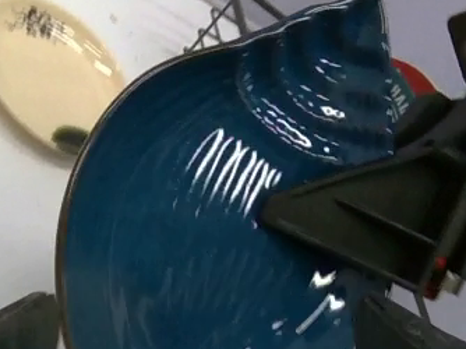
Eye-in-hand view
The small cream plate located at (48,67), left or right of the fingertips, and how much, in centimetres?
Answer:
14.3 centimeters left
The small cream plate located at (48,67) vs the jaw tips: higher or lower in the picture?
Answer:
higher
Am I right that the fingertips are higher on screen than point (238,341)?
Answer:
yes
